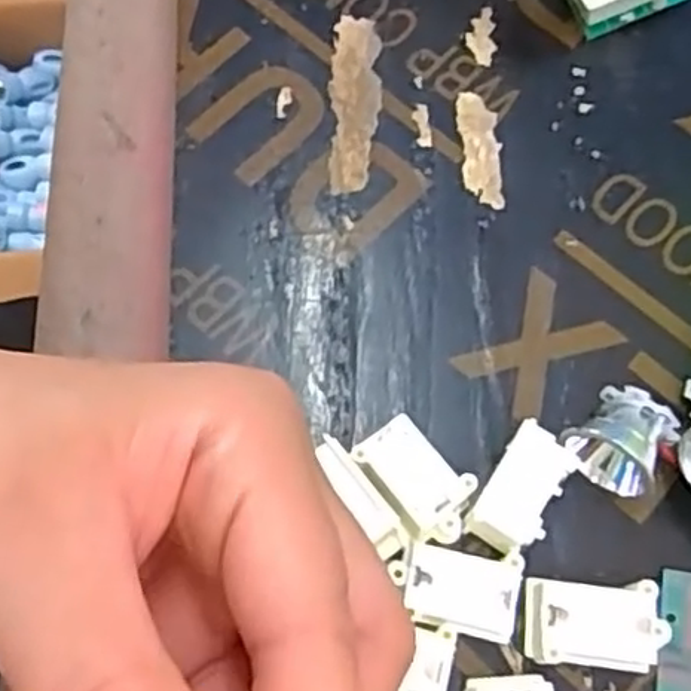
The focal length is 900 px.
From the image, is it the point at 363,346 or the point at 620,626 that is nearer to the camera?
the point at 620,626

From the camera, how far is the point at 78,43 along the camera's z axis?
24.5 centimetres

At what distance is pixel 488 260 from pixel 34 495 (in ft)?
0.47

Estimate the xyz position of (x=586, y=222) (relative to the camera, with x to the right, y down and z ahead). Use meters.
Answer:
(0.064, -0.034, 0.246)

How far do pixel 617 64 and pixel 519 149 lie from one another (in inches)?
1.61

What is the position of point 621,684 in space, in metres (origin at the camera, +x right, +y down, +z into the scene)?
(0.060, 0.074, 0.209)

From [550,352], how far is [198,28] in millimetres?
139

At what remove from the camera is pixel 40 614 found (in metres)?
0.12

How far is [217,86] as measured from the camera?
0.840ft

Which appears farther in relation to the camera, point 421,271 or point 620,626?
point 421,271

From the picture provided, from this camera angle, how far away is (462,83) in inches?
10.22

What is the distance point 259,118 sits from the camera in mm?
253

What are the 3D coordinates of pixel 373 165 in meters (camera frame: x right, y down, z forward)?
(0.007, -0.051, 0.250)

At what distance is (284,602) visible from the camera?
0.452ft

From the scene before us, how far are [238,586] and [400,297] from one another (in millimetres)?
113

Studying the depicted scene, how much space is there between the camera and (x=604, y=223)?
24.6 centimetres

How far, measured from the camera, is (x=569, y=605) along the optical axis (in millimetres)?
202

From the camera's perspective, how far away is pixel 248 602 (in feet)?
0.45

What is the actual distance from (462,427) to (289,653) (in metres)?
0.10

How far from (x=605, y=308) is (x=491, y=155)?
5.3 cm
